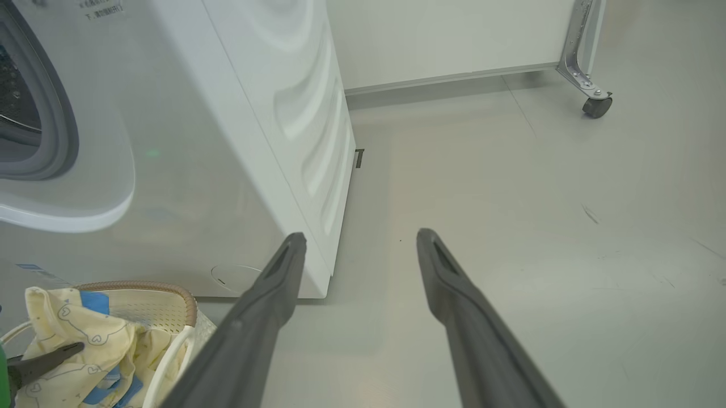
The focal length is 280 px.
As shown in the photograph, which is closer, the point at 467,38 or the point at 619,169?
the point at 619,169

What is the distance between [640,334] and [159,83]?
595 mm

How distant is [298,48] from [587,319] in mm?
536

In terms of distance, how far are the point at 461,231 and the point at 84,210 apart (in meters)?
0.568

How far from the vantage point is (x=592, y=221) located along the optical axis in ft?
1.600

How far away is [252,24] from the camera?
25.2 centimetres

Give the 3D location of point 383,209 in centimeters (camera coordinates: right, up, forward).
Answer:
(4.6, -1.1, 59.2)

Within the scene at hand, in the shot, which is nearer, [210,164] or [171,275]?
[210,164]

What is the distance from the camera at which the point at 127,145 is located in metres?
0.236

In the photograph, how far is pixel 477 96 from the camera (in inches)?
32.97

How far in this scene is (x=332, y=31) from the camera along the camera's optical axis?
2.345 feet

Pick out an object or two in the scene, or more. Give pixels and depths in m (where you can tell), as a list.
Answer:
- caster (595, 105): 0.663 m
- clothes (85, 328)
- washing machine (226, 141): 0.224 m
- basket (171, 289): 0.373 m

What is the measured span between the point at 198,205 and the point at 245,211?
0.050 meters

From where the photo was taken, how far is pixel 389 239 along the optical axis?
1.759ft

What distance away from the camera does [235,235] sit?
1.065 ft

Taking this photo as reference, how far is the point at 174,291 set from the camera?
0.372 meters

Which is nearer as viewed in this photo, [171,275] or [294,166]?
[294,166]

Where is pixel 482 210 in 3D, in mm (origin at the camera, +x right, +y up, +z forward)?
(235, -12, 547)
